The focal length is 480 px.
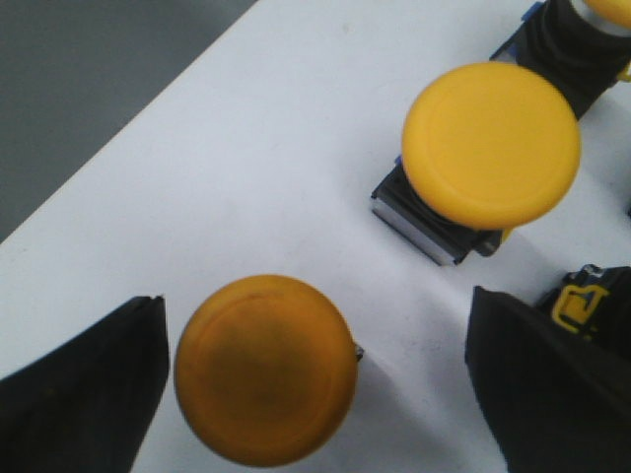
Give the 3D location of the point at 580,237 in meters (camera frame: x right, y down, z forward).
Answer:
(0.094, 0.008, 0.174)

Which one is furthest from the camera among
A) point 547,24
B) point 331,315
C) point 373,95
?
point 373,95

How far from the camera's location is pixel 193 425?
98mm

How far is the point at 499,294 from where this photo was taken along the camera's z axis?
0.355 ft

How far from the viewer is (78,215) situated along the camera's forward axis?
0.604ft

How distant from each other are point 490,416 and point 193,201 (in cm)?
12.4

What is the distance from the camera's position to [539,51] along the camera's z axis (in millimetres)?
152

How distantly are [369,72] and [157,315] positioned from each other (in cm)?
12.8

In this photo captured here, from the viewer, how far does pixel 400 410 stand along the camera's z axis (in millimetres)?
165

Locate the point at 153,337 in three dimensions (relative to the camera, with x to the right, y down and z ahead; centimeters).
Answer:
(-3.5, 2.6, 10.3)

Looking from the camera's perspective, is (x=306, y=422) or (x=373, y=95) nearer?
(x=306, y=422)

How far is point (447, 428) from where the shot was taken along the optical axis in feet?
0.535

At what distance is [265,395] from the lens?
9.7 centimetres

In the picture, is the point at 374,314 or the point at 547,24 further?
the point at 374,314

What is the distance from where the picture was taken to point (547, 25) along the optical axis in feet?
0.475

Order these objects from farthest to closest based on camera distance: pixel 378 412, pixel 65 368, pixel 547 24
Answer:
pixel 378 412, pixel 547 24, pixel 65 368

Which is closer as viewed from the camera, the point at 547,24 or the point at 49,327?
the point at 547,24

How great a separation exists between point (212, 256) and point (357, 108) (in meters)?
0.079

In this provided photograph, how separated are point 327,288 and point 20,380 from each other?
0.113 meters

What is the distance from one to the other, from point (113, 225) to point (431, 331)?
0.123 metres

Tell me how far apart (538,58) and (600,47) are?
2.2 centimetres

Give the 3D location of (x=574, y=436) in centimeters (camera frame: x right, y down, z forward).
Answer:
(4.1, 3.5, 7.7)

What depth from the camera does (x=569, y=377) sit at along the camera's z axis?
7.8 centimetres
